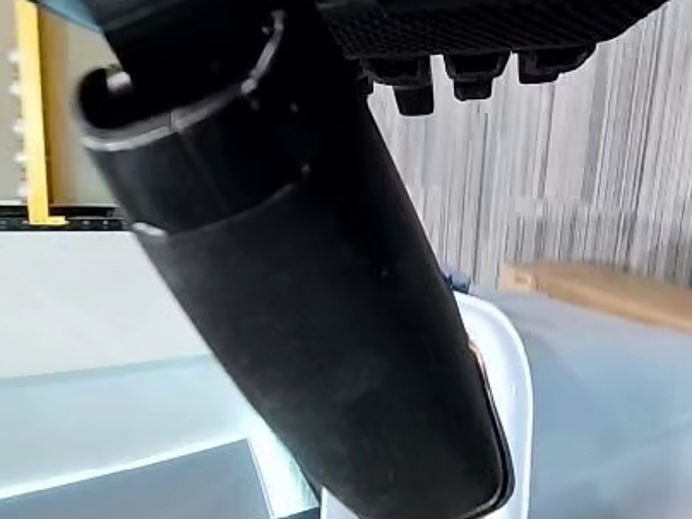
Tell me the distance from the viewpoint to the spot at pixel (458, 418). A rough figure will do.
~8 centimetres

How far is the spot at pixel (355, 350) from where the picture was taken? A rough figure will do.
~7 centimetres

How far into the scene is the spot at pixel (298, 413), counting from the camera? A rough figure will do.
~7 centimetres

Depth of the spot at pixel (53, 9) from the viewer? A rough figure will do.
~6 centimetres

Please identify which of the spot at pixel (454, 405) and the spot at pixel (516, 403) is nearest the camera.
the spot at pixel (454, 405)

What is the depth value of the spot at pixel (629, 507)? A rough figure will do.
~41 centimetres

